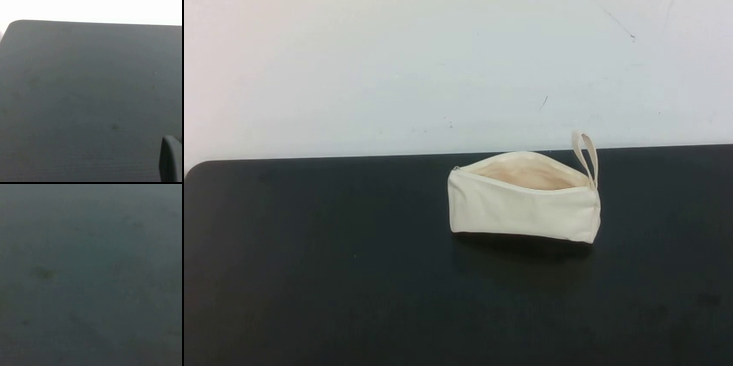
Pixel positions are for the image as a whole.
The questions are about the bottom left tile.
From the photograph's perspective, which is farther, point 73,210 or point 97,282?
point 73,210

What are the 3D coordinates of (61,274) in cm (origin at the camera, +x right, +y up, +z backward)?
(-3.0, 0.1, -32.7)

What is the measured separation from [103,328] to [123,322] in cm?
2.0

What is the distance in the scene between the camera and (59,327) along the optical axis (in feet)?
0.916

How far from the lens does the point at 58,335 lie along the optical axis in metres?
0.273

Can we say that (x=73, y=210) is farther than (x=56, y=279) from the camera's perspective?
Yes

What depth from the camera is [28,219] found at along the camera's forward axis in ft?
1.269

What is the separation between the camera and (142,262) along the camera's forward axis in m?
0.356

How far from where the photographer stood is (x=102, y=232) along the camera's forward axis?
387 millimetres

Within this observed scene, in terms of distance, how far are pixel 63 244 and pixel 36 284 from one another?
0.069 metres

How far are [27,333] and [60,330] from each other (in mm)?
28

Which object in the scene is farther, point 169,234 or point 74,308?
point 169,234

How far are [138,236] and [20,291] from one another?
161 millimetres

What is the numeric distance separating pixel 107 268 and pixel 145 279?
1.61 inches

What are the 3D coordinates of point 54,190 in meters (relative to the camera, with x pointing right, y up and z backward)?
(-0.050, 0.116, -0.445)

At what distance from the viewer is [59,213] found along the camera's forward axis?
0.406 meters

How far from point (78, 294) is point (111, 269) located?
5.2cm

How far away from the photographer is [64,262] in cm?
34.0

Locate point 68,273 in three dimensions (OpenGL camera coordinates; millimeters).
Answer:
(-23, 1, -329)

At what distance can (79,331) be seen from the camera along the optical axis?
28.0cm

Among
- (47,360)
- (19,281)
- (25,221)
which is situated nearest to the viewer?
(47,360)

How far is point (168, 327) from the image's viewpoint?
294mm

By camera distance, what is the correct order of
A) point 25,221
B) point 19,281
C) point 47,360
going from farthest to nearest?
point 25,221
point 19,281
point 47,360
